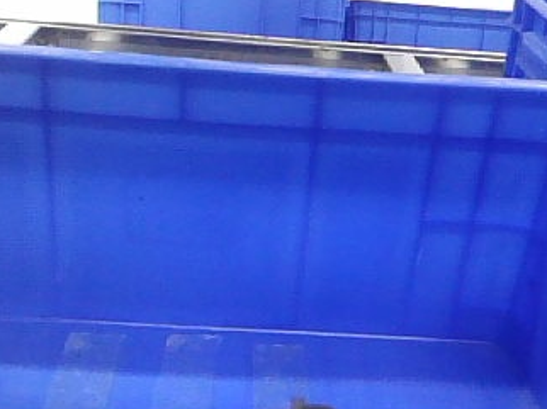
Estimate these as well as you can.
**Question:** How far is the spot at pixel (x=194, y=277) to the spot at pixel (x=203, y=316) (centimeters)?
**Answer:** 2.6 centimeters.

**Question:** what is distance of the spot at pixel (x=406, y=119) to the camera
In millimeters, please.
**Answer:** 439 millimeters.

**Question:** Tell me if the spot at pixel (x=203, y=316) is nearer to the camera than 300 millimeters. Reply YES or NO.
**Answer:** NO.

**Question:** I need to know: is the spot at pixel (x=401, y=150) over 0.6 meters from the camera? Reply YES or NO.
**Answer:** NO.

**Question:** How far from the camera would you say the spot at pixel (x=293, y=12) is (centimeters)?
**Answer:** 148.8 centimeters.

